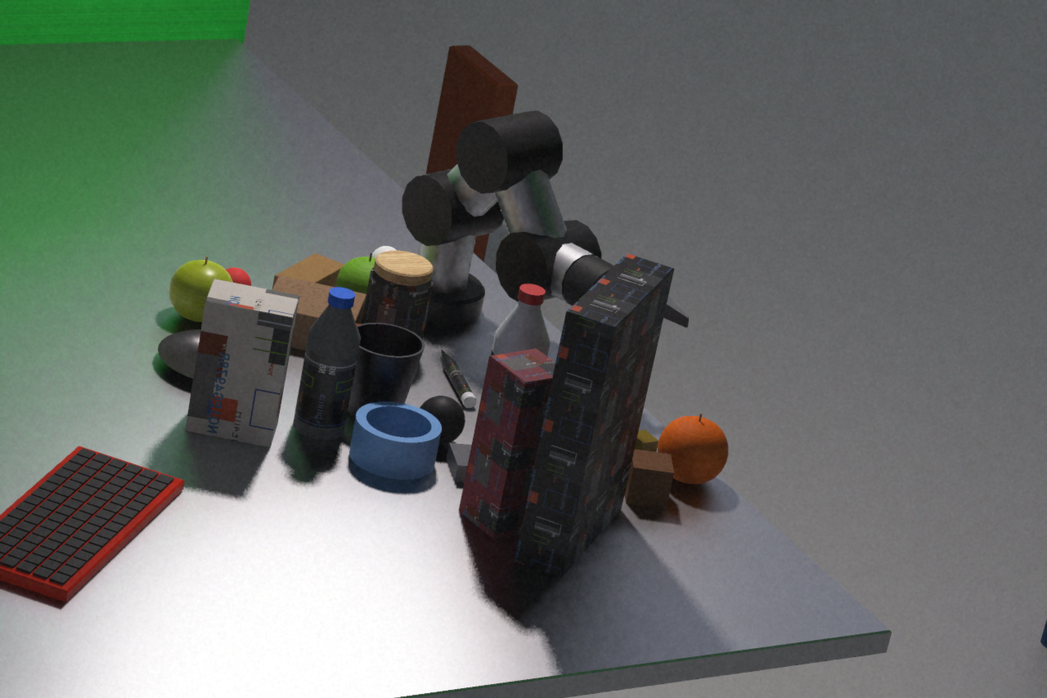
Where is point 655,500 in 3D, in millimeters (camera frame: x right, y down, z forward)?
(152, 175, 4033)

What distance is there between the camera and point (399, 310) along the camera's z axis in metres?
4.21

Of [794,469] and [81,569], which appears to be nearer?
[81,569]

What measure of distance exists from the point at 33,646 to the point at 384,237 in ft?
3.96

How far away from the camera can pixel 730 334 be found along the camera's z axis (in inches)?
253.63

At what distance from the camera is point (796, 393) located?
20.546 ft

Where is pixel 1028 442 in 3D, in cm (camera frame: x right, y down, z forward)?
(90.2, 16.7, 625.5)

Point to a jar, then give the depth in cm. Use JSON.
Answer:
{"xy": [399, 291], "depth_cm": 420.2}

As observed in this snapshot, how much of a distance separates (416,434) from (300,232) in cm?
59.4

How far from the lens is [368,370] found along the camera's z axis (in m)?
4.06

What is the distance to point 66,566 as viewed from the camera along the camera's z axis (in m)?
3.64

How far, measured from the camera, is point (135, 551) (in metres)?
3.73

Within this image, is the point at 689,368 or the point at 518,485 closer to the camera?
the point at 518,485

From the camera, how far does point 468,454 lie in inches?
158.47

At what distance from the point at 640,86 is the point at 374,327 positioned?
11.422 ft

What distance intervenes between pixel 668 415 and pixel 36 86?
5.315ft

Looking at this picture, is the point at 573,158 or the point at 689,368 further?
the point at 573,158

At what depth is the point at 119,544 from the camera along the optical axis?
370.9 cm

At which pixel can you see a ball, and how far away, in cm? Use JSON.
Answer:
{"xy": [446, 417], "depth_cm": 404.8}
